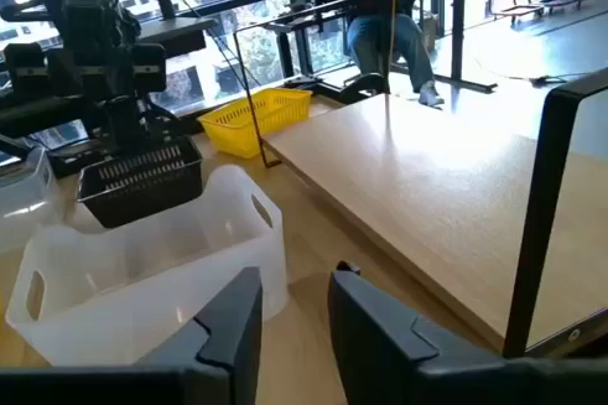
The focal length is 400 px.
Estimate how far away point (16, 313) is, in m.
0.266
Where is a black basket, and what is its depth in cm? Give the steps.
Pixel: (140, 183)
Edges: (84, 203), (200, 162)
Apparent span = sqrt((200 - 84)^2 + (203 - 162)^2) = 123 px
True span ≈ 14.4 cm
Distance = focal length * true span / apparent span = 400 * 14.4 / 123 = 46.8 cm
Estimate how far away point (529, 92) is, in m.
2.807
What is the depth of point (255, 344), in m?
0.081
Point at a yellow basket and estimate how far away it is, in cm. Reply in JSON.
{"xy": [280, 107], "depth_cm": 60.2}
